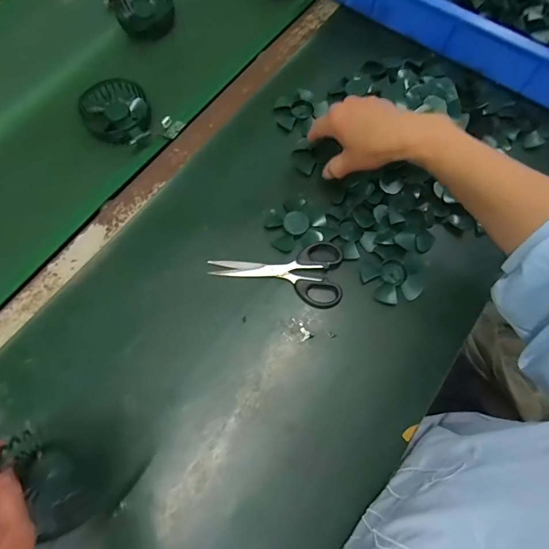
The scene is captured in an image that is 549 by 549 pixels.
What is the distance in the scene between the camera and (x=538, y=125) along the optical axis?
1.691 feet

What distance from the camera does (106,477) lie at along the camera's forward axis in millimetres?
362

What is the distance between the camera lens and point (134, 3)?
578mm

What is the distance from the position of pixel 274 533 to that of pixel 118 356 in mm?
235

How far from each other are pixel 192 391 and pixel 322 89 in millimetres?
446

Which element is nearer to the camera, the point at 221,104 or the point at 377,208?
the point at 377,208

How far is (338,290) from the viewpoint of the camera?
16.86 inches

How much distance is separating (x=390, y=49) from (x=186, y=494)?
643mm

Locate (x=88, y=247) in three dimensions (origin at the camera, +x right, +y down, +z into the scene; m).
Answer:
(-0.223, -0.033, 0.446)

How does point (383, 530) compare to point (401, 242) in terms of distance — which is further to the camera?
point (401, 242)

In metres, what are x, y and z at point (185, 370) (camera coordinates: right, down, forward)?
(-0.096, 0.104, 0.403)

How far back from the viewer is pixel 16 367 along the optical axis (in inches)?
15.50

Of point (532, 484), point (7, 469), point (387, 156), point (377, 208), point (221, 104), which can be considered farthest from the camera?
point (221, 104)

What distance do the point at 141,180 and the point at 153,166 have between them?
26 millimetres

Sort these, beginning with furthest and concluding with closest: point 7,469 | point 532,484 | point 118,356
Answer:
point 118,356 → point 7,469 → point 532,484

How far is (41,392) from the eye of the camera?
1.263 feet

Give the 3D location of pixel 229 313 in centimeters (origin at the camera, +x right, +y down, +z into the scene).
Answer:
(-5.1, 4.4, 42.2)

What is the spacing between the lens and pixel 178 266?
43.8 centimetres

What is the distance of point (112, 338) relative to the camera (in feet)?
1.342

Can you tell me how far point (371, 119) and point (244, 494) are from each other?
0.380 metres

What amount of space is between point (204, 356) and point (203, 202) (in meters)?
0.186

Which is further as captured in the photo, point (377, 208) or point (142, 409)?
point (377, 208)

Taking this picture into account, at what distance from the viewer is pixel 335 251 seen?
44.0cm
